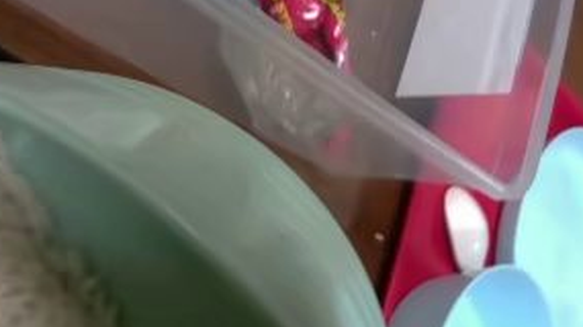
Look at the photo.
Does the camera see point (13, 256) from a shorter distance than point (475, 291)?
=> yes
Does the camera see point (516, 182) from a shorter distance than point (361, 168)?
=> yes
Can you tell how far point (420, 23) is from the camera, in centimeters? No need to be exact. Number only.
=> 32
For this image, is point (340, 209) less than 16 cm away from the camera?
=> no
